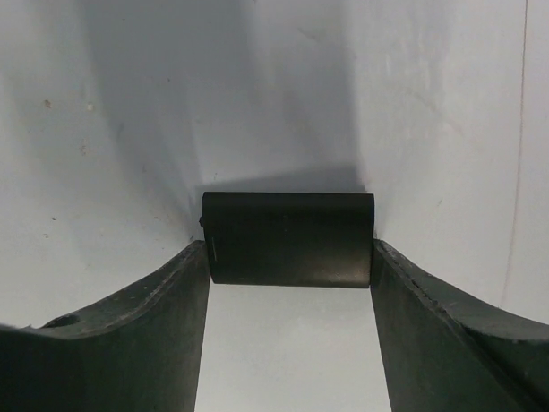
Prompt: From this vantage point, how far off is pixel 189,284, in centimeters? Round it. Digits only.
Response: 11

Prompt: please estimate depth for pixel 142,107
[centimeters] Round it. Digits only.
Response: 13

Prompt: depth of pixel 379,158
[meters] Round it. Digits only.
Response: 0.13

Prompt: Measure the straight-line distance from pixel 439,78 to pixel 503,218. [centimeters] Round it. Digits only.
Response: 6

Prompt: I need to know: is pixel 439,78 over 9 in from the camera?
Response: nope

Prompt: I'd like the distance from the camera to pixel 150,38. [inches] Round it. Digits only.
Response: 5

